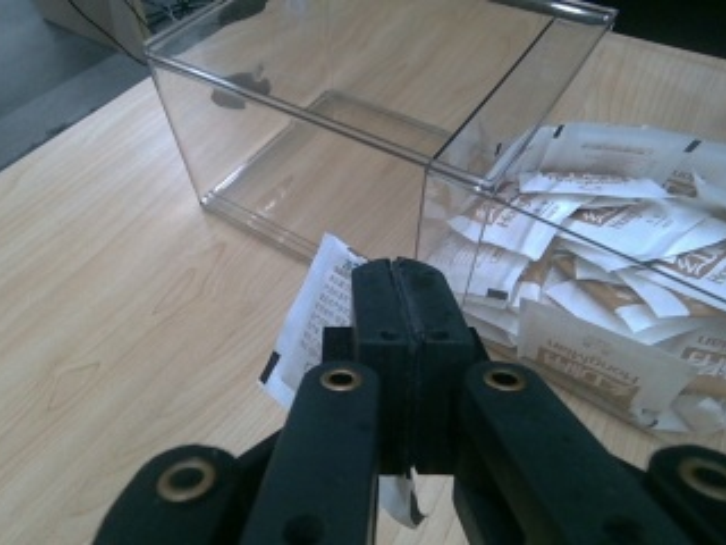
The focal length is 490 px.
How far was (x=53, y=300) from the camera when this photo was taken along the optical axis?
279 mm

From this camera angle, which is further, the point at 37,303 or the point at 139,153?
the point at 139,153

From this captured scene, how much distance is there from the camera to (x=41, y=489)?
21.7cm

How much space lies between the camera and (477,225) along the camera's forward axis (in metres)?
0.246

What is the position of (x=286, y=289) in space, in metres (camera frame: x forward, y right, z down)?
(0.285, -0.044, 0.010)

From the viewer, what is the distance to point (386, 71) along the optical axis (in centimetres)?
35.7

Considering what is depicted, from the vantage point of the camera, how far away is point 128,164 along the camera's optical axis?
35.0 centimetres

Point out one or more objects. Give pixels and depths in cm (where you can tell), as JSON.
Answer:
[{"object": "box", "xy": [316, 126], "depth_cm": 20.4}, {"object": "sachet", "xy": [316, 312]}, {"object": "packets", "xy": [645, 250], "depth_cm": 22.2}]

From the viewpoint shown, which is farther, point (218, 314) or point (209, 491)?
point (218, 314)

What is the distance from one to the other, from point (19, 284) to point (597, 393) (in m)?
0.323

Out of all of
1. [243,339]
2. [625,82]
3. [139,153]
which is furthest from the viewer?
[625,82]

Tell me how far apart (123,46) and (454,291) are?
1.652m

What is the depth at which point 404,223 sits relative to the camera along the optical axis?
222 mm

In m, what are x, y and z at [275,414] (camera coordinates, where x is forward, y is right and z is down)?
(0.240, -0.043, 0.070)

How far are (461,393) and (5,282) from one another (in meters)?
0.314

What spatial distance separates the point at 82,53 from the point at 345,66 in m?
1.605

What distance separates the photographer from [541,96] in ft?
0.710

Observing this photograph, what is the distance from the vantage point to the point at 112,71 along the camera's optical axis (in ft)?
4.936
